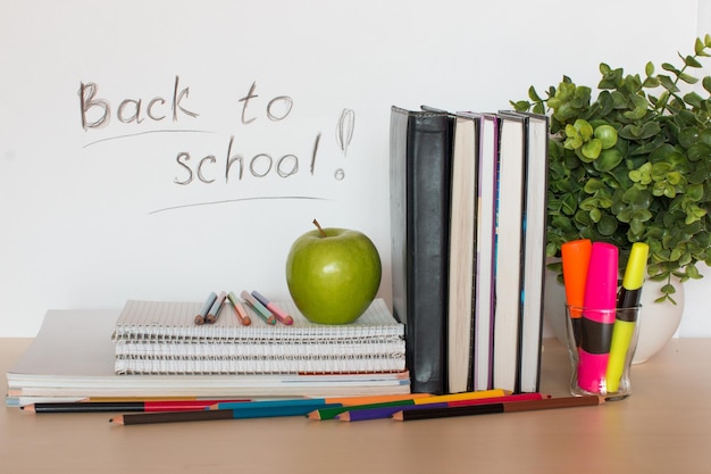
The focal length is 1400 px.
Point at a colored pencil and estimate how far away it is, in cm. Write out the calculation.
Location: (209, 414)
Endpoints: (109, 421), (327, 405)
Size in pixels = sqrt((327 - 109)**2 + (421 - 405)**2) = 219 px
Actual size ~ 15.8 cm
Distance = focal length * actual size / size in pixels = 1400 * 15.8 / 219 = 101.0 cm
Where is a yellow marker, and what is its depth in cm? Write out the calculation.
Location: (626, 314)
Endpoints: (610, 392), (641, 242)
Size in pixels = sqrt((641 - 610)**2 + (392 - 242)**2) = 153 px
Actual size ~ 11.8 cm
Distance = focal length * actual size / size in pixels = 1400 * 11.8 / 153 = 108.0 cm
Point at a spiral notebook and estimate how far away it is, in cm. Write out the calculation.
Location: (252, 342)
Endpoints: (114, 338), (404, 349)
Size in pixels = sqrt((404 - 114)**2 + (349 - 338)**2) = 290 px
Actual size ~ 21.9 cm
Distance = focal length * actual size / size in pixels = 1400 * 21.9 / 290 = 105.7 cm
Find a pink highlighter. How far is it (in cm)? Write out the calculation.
Location: (597, 317)
Endpoints: (591, 392), (604, 243)
Size in pixels = sqrt((604 - 591)**2 + (392 - 243)**2) = 150 px
Actual size ~ 11.4 cm
Distance = focal length * actual size / size in pixels = 1400 * 11.4 / 150 = 106.4 cm
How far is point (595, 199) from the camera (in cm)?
112.7
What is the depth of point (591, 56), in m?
1.283
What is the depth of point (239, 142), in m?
1.251
